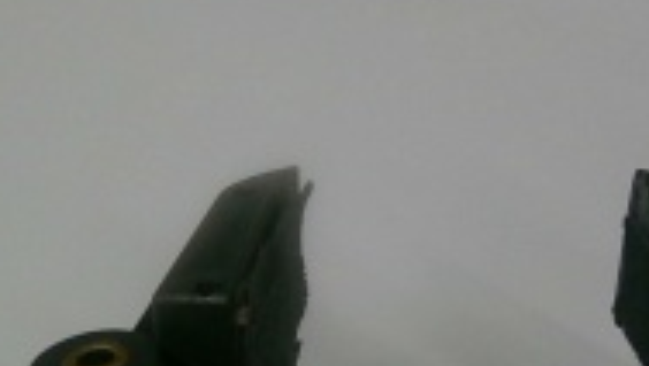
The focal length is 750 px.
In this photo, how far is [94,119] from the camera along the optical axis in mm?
226

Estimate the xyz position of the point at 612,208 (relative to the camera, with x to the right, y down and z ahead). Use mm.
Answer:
(79, 7, 200)

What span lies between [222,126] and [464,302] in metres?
0.089

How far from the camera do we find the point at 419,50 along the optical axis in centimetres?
24.8

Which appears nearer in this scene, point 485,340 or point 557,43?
point 485,340

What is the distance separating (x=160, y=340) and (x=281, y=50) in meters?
0.183

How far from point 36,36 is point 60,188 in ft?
0.234

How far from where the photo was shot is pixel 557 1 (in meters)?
0.267

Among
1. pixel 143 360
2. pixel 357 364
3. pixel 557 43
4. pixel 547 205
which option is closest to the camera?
pixel 143 360

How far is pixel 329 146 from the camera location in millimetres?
217

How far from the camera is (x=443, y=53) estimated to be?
0.810ft

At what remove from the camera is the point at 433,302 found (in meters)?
0.180

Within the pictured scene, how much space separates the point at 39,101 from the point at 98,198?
0.045 metres

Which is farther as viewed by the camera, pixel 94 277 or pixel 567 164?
pixel 567 164

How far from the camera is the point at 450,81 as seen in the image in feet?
0.777

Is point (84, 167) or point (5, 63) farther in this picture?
point (5, 63)

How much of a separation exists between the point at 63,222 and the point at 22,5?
0.338 ft

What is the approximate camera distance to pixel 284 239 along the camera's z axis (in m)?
0.093

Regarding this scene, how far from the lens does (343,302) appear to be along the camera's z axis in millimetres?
180

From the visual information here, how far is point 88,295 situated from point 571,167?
13.4 centimetres

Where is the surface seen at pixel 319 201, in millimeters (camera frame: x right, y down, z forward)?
(-1, 5, 202)

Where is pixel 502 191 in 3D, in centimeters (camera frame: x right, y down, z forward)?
(4.9, 0.2, 20.4)

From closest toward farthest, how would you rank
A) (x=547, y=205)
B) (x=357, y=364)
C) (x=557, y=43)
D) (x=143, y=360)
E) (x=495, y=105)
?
(x=143, y=360), (x=357, y=364), (x=547, y=205), (x=495, y=105), (x=557, y=43)
